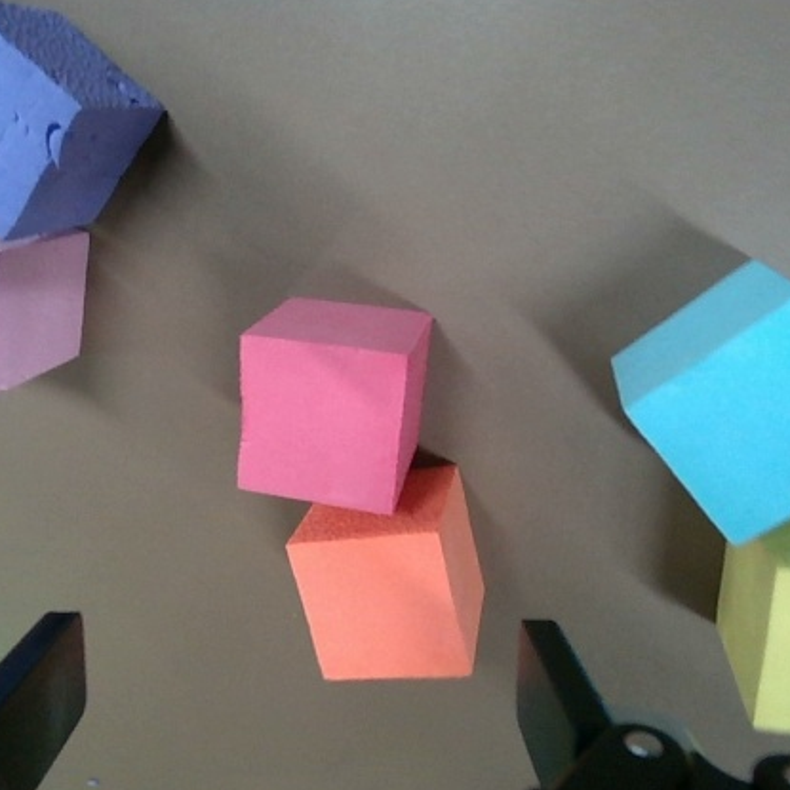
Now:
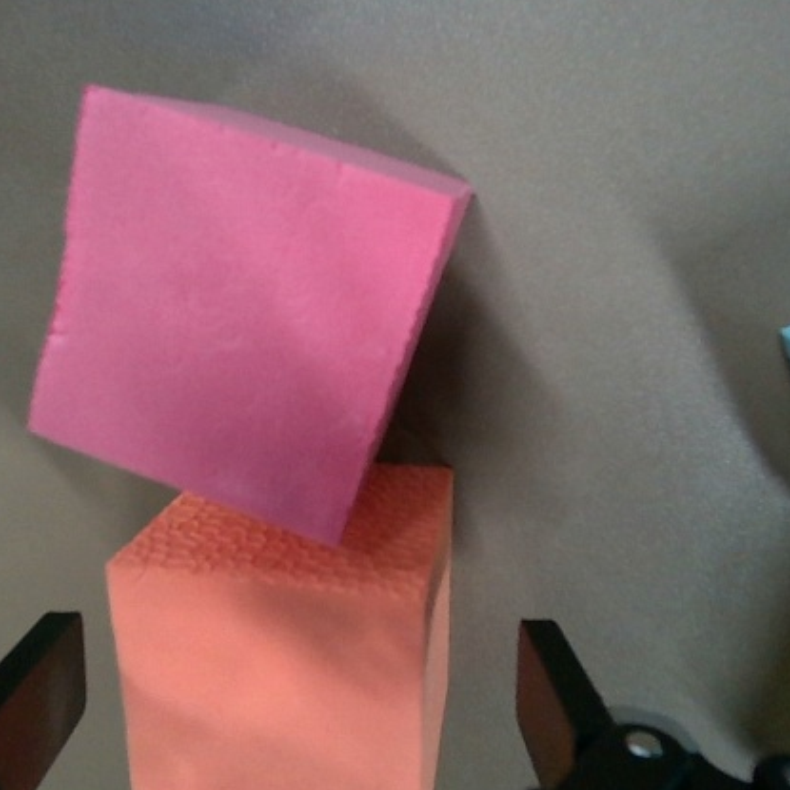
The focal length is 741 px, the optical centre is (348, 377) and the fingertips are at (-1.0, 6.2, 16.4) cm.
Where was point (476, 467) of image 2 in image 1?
[469, 460]
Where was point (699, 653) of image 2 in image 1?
[619, 542]
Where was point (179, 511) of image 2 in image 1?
[314, 514]
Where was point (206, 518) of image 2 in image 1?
[328, 514]
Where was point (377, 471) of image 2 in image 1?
[411, 473]
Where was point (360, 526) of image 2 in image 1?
[405, 503]
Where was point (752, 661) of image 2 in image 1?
[652, 540]
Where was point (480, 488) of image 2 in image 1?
[474, 471]
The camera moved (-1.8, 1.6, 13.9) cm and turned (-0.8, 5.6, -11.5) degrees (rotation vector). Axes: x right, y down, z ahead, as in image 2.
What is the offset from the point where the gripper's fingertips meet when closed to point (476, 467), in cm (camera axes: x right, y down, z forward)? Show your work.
In image 1: (469, 460)
Lens distortion: small
Without the rotation = (469, 460) rotated by (0.8, -5.6, 11.5) degrees = (378, 464)
Disparity in x = 378 − 476 = -98 px
Pixels from centre = 378 − 348 = 30 px
Depth = (focal length × move right − pixels from centre × move ahead) ÷ disparity = (741 × (-1.8) − 30 × 13.9) ÷ (-98) = (-1333.8 − 417) ÷ (-98) = -1750.8 ÷ (-98) = 17.9 cm
Right of the camera = (x − centre x) × depth ÷ focal length = (476 − 348) × 17.9 ÷ 741 = 3.1 cm
Down from the camera = (y − centre y) × depth ÷ focal length = (467 − 377) × 17.9 ÷ 741 = 2.2 cm
Offset = (right, down, depth) − fingertips = (3.1, 2.2, 17.9) − (-1.0, 6.2, 16.4) = (4.1, -4.0, 1.5) cm
Between the fingers? no
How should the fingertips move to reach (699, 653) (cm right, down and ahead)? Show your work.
In image 1: (619, 542)
Lens distortion: small
Without the rotation = (619, 542) rotated by (0.8, -5.6, 11.5) degrees = (504, 569)
Disparity in x = 504 − 699 = -195 px
Pixels from centre = 504 − 348 = 156 px
Depth = (focal length × move right − pixels from centre × move ahead) ÷ disparity = (741 × (-1.8) − 156 × 13.9) ÷ (-195) = (-1333.8 − 2168.4) ÷ (-195) = -3502.2 ÷ (-195) = 18.0 cm
Right of the camera ≈ 8.6 cm
Down from the camera ≈ 6.8 cm
Offset = (right, down, depth) − fingertips = (8.6, 6.8, 18.0) − (-1.0, 6.2, 16.4) = (9.6, 0.6, 1.6) cm
Between the fingers? no
